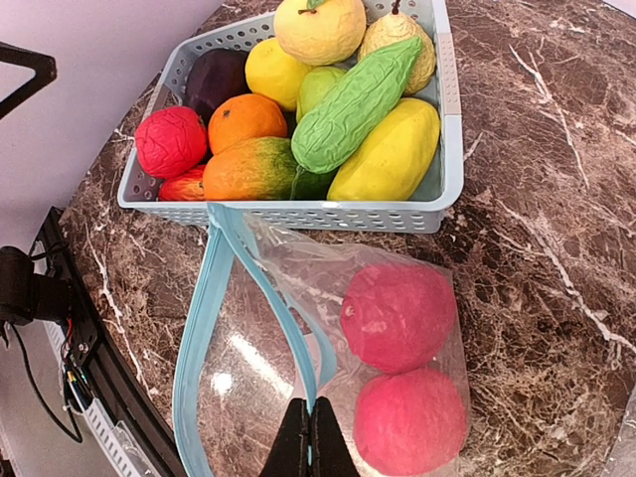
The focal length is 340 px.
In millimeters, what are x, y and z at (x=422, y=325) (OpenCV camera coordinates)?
(65, 49, 184)

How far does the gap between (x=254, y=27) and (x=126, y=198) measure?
216 mm

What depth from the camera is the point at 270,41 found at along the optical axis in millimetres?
287

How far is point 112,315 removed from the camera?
1.208ft

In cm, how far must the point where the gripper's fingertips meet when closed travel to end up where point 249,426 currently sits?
21.7

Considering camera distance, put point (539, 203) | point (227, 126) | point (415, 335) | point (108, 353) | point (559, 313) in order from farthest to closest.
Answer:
point (108, 353) > point (227, 126) > point (539, 203) > point (559, 313) > point (415, 335)

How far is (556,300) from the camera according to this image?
0.209 metres

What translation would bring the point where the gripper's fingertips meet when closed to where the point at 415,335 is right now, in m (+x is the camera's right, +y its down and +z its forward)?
(0.061, 0.003, 0.090)

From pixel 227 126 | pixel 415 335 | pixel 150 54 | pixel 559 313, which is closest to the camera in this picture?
pixel 415 335

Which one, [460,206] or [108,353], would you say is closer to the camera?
[460,206]

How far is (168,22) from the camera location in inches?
17.77

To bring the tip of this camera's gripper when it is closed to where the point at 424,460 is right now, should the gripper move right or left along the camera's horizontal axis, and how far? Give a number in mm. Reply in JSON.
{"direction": "right", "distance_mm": 66}

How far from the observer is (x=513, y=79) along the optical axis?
0.264m

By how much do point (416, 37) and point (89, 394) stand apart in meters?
0.531

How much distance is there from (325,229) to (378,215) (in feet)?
0.227

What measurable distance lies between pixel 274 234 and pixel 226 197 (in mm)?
72

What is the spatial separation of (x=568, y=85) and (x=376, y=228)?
0.246m

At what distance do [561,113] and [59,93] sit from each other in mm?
652

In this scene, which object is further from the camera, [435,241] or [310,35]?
[435,241]

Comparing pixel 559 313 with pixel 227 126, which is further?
pixel 227 126

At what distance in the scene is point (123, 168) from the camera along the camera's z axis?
17.26 inches

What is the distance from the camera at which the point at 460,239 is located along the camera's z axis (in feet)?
0.822

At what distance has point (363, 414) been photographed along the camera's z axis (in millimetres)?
186

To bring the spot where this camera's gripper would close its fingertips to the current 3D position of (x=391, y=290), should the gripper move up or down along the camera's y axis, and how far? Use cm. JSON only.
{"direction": "up", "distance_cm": 2.2}

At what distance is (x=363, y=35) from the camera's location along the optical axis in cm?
24.8

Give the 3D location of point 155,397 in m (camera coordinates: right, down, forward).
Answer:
(-0.165, 0.171, 0.314)

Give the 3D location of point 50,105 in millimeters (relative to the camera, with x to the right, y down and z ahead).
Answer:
(-405, -209, 399)
